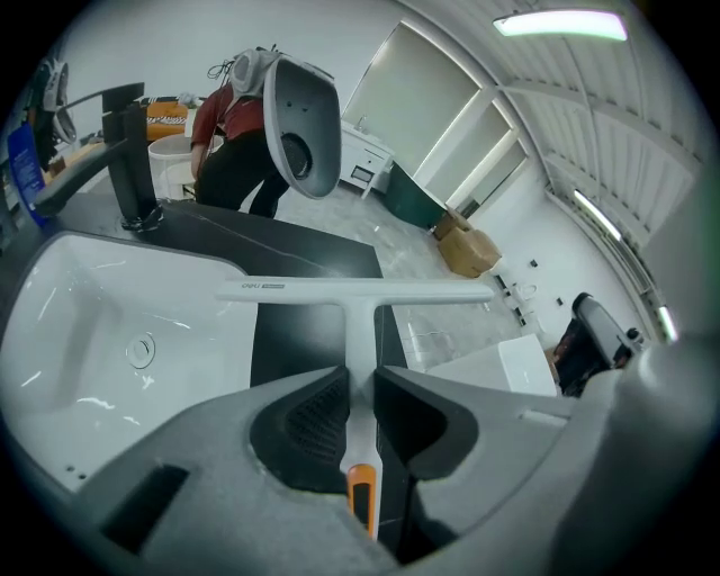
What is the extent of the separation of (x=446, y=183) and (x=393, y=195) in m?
1.509

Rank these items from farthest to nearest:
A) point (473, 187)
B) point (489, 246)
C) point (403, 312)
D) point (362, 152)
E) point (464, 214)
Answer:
point (464, 214) > point (473, 187) > point (489, 246) > point (362, 152) > point (403, 312)

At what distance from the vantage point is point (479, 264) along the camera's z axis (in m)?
2.469

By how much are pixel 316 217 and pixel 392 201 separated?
144.6 cm

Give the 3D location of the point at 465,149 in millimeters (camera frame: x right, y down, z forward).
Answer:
(1952, -2512, 2356)

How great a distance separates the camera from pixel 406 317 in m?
1.477

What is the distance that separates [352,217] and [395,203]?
3.136 feet

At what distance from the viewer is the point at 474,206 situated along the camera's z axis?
3446 millimetres

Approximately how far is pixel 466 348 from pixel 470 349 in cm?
9.8

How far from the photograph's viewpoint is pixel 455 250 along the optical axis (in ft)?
8.245

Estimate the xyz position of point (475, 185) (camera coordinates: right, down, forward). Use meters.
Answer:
(2.434, -2.095, 2.883)

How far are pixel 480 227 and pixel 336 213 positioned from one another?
3966 millimetres

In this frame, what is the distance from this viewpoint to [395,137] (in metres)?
2.204

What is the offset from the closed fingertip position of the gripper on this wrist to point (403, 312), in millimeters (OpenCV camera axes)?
(383, 201, 1383)

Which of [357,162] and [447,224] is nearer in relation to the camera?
[357,162]

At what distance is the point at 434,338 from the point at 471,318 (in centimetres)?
98.7

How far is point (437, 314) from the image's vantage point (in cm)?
173.1

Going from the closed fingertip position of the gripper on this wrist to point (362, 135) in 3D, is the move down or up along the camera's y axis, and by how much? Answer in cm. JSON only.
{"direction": "up", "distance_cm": 188.9}

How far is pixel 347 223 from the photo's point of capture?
6.075ft

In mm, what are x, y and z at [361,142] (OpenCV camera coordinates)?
(21, -1778, 1763)

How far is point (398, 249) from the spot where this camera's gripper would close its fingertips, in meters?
2.096

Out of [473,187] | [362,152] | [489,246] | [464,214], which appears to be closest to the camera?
[362,152]

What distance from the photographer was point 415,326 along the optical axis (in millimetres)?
1471

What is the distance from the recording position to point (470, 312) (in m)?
2.160

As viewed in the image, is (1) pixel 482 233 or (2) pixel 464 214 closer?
(1) pixel 482 233

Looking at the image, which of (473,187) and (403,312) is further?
(473,187)
